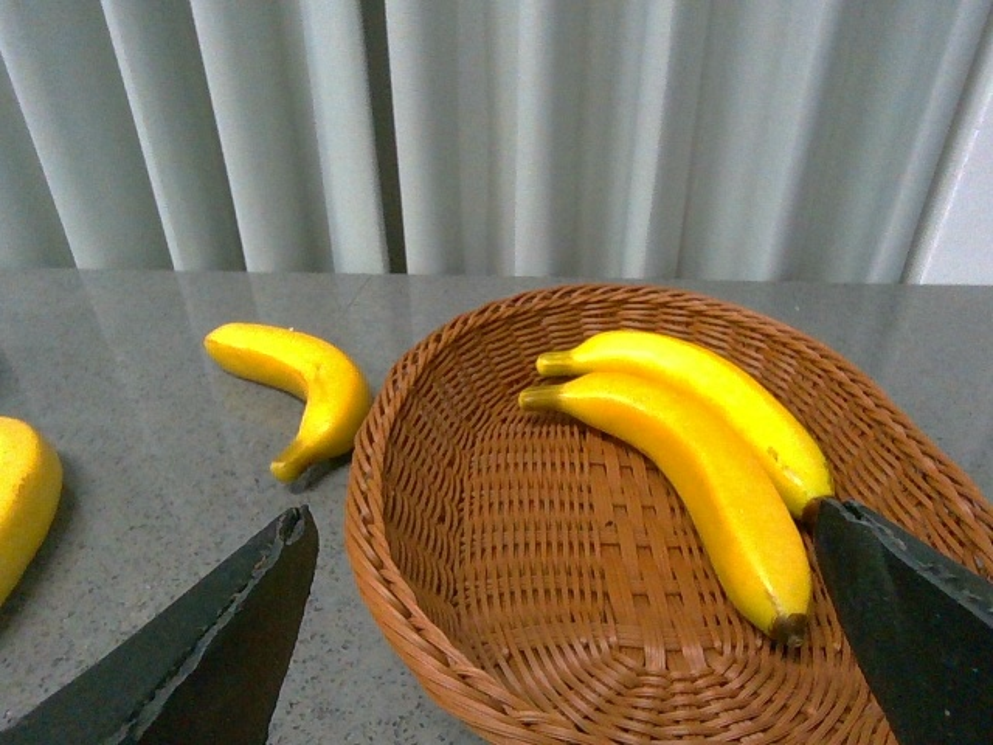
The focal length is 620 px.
[INFO] vertical error from the tool axis to the wicker basket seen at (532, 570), wrist view: down 6 inches
[INFO] end effector advance needed to reach the wicker basket: 5 inches
[INFO] lateral correction for the yellow banana seen at (671, 360): right 4 inches
[INFO] fingertip approach offset of the yellow banana seen at (671, 360): 10 inches
